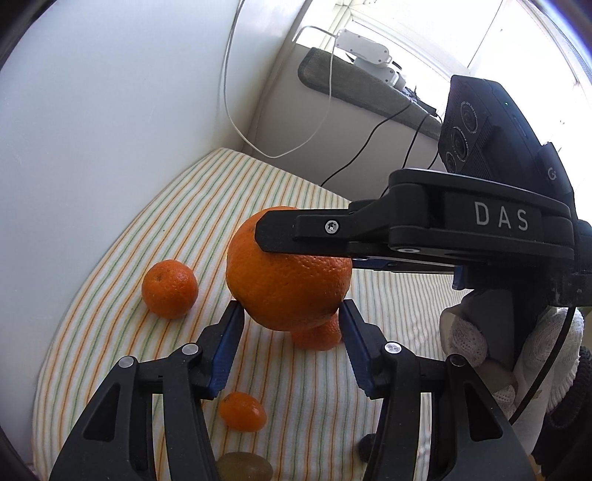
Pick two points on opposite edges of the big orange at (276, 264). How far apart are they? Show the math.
Real size ≈ 6.6 cm
Opposite edges: (239, 229), (330, 316)
Size in pixels = sqrt((330 - 239)^2 + (316 - 229)^2) = 126 px
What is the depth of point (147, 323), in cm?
12.6
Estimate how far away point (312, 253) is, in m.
0.089
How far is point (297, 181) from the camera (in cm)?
30.9
